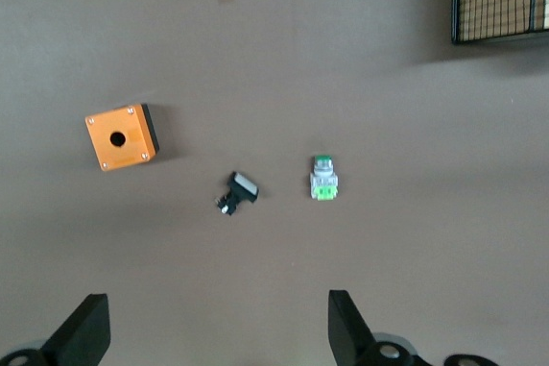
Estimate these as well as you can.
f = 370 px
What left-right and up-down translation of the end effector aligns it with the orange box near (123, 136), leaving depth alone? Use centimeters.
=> 15.9 cm to the left, then 6.3 cm up.
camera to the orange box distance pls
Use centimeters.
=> 51.6 cm.
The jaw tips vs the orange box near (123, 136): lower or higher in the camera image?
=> Lower.
